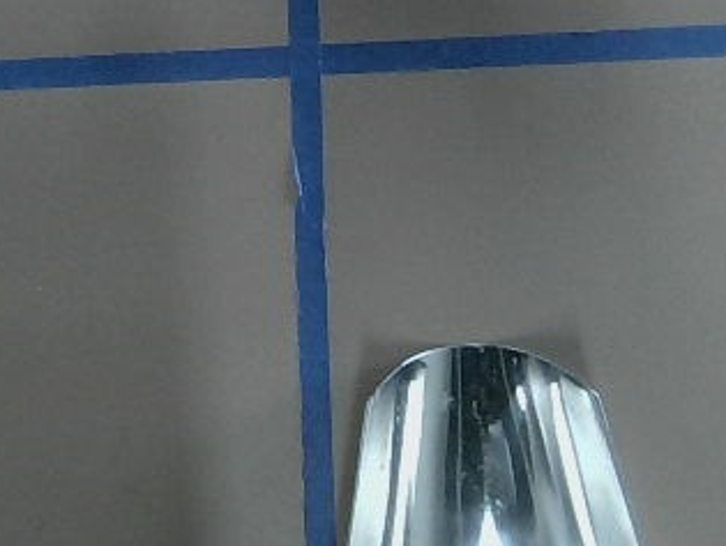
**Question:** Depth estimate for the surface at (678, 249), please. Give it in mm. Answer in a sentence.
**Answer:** The depth is 349 mm.

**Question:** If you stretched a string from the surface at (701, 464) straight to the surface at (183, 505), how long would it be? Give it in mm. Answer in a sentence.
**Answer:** It comes to 167 mm.

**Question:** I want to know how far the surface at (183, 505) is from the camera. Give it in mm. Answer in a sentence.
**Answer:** I'd say 348 mm.

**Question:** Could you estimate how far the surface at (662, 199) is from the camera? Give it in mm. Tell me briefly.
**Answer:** About 348 mm from the camera.

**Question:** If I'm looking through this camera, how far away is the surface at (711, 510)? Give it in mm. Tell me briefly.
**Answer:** Roughly 354 mm from the viewpoint.

